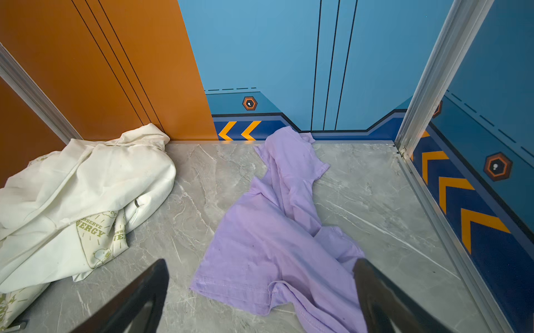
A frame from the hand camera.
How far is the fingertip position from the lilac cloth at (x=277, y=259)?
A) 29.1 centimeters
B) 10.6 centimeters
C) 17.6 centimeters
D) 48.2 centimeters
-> A
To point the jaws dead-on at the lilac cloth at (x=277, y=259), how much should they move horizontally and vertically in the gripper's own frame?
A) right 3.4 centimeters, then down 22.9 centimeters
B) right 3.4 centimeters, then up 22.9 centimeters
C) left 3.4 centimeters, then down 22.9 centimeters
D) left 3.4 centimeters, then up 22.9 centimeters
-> A
